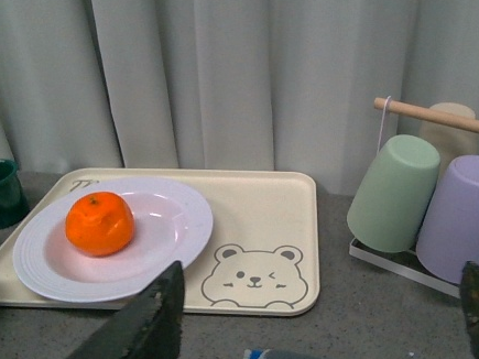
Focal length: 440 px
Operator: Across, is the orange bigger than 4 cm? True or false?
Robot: True
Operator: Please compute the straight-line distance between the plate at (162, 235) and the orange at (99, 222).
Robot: 8.4 cm
